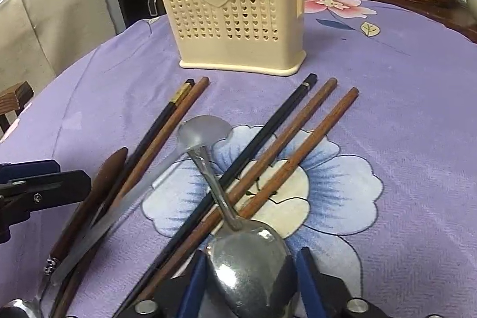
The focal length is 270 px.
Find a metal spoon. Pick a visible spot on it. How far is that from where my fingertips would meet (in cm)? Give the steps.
Where the fingertips would meet: at (255, 261), depth ≈ 12.9 cm
Metal spoon: at (252, 260), depth ≈ 11.5 cm
Ahead = object depth - fingertip depth = 11.5 - 12.9 = -1.4 cm
Right of the fingertips ≈ -0.1 cm
Down from the fingertips ≈ -0.4 cm
Distance = sqrt(ahead^2 + right^2 + down^2) = sqrt((-1.4)^2 + (-0.1)^2 + (-0.4)^2) = 1.5 cm
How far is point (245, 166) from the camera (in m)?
0.17
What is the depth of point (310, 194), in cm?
15.1
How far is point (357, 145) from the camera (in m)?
0.17
